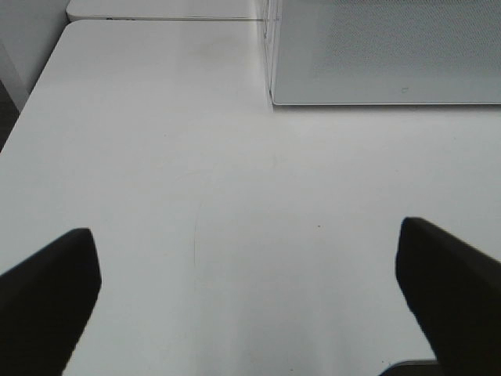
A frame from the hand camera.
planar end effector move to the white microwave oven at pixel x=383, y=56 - Right: 174 mm, up: 34 mm
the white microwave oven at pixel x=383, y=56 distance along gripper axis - 400 mm
